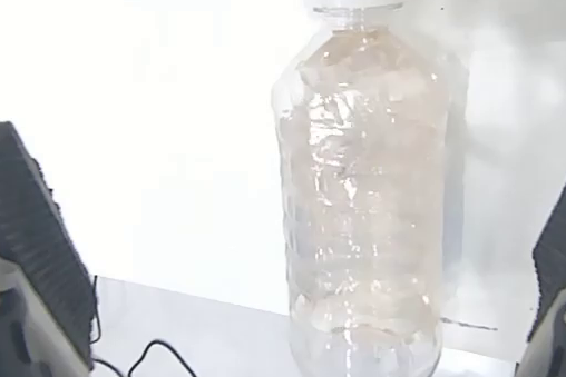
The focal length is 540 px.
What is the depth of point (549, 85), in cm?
21.1
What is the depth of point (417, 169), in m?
0.201
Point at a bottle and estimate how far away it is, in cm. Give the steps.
Pixel: (361, 105)
Edges: (282, 182), (443, 170)
Size in pixels = sqrt((443 - 282)^2 + (182 - 170)^2) = 161 px
Physical size: about 6.2 cm
Depth = focal length * physical size / size in pixels = 540 * 6.2 / 161 = 20.8 cm
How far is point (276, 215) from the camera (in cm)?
26.8
